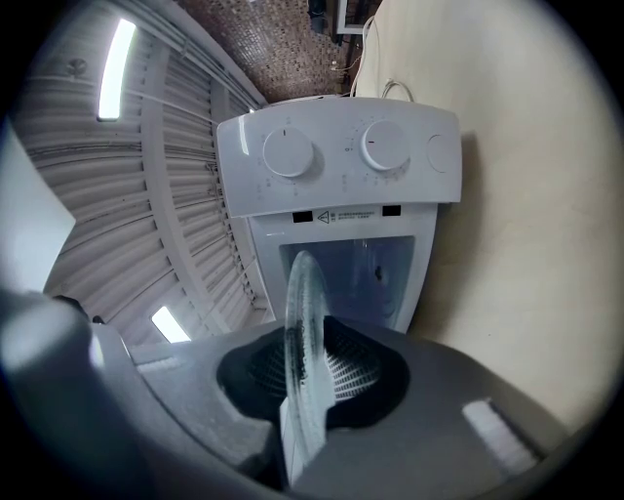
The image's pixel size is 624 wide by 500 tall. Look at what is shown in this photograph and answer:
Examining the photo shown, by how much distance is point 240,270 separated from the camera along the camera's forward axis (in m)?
2.853

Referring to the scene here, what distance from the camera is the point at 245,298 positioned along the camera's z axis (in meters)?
2.883

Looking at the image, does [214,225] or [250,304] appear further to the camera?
[250,304]

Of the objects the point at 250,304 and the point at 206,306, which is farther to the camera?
the point at 250,304

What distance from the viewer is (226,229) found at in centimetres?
249.6

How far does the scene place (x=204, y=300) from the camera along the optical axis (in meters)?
1.531

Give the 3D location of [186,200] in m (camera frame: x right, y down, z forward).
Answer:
(-1.826, -0.631, 1.596)

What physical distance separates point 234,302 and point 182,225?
5.519 ft

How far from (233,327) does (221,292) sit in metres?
0.751

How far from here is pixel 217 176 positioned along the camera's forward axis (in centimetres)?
221.3

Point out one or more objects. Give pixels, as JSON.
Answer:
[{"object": "plate", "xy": [302, 322]}, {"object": "two-knob panel", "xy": [336, 155]}]

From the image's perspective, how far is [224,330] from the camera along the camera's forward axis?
1.785 meters

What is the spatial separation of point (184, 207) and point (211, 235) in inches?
25.05

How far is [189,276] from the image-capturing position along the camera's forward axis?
1.377 metres

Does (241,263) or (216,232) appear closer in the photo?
(216,232)

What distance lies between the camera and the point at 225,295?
2305mm

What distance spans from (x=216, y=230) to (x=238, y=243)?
1.929 feet

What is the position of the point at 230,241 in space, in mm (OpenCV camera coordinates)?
(-1692, -83, 2605)
